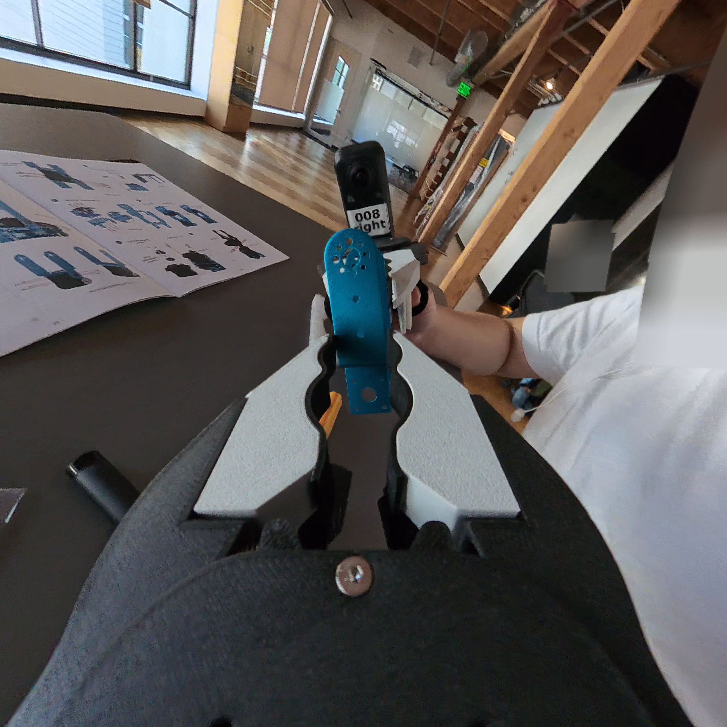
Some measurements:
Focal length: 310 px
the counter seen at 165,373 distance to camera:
9.4 inches
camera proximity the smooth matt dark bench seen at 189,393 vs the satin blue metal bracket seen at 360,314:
The satin blue metal bracket
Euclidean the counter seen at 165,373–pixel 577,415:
14.9 inches
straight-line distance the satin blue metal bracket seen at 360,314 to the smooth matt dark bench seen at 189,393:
6.8 inches
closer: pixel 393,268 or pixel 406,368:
Pixel 406,368
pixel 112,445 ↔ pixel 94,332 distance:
4.2 inches
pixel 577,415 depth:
12.0 inches
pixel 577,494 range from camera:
10.6 inches
